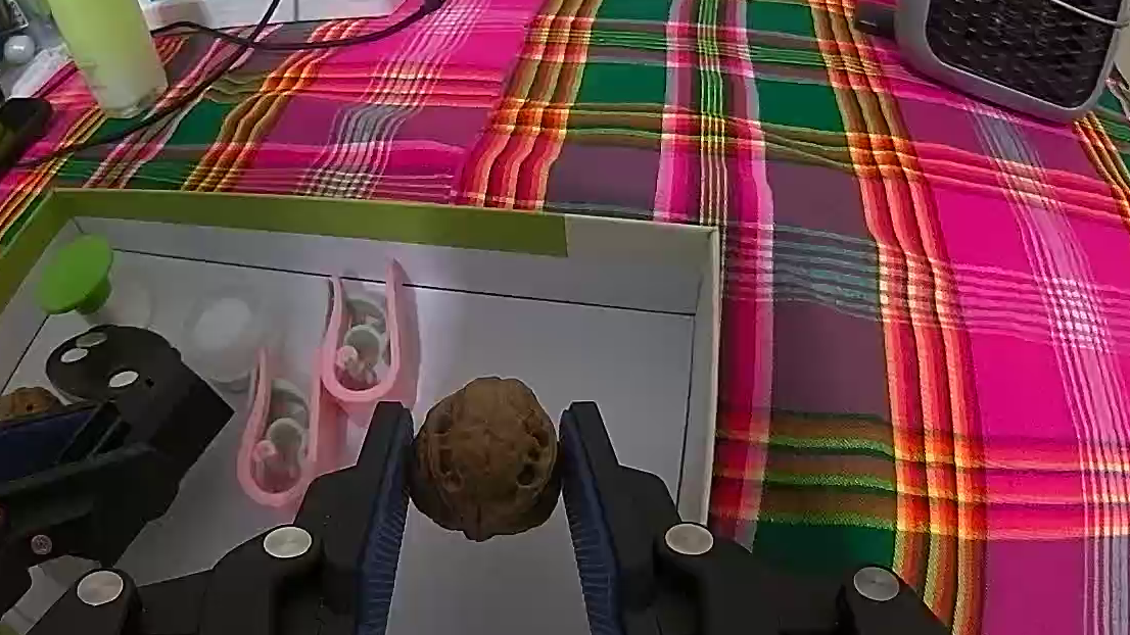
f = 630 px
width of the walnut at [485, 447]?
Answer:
Close to 2.4cm.
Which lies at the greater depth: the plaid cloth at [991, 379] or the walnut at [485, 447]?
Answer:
The plaid cloth.
